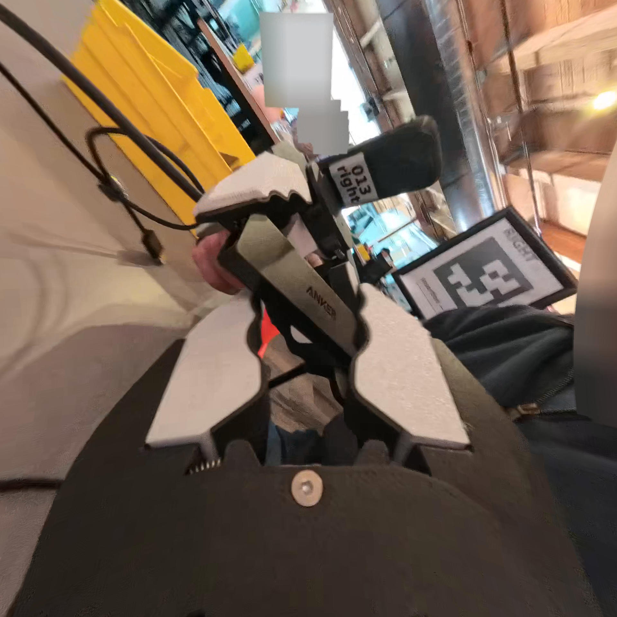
Input: Does the spot at pixel column 85, row 400 lie farther from the camera than the spot at pixel column 22, row 467?
Output: Yep.
Input: Of the spot at pixel column 88, row 327 and the spot at pixel column 306, row 330, is the latter farther from the camera?
Output: Nope.
Input: Could you estimate how far the spot at pixel column 288, row 430 is from the camera?
Output: About 153 centimeters from the camera.
Input: What is the depth value of the spot at pixel column 59, row 394?
Output: The depth is 15 centimeters.
